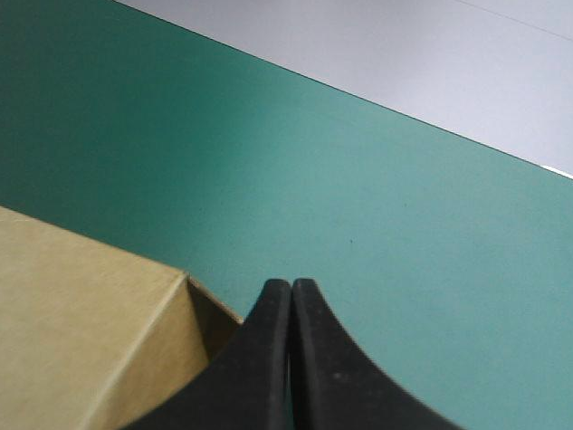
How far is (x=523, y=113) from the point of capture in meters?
0.62

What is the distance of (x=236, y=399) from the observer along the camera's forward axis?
68 mm

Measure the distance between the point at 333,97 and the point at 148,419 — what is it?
572 millimetres

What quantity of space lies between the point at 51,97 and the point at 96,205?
163 millimetres

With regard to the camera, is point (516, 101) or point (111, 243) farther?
point (516, 101)

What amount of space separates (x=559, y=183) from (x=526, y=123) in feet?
0.31

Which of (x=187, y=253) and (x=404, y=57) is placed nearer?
(x=187, y=253)

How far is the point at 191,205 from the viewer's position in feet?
1.64

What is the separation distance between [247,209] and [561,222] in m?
0.38

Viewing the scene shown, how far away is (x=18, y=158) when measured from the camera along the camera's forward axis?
0.49m

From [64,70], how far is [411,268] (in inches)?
19.09

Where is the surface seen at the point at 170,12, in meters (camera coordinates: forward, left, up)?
(0.620, 0.163, 0.286)

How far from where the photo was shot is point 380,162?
55.6cm

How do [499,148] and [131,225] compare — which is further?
[499,148]

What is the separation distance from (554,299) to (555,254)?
56mm

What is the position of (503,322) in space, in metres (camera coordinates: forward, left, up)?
(0.478, -0.227, -0.112)

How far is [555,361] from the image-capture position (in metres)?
0.47

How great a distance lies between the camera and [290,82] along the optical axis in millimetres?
600

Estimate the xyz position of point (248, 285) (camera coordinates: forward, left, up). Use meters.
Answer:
(0.466, 0.039, -0.073)

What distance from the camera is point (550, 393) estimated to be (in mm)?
450

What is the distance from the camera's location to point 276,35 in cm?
62.2
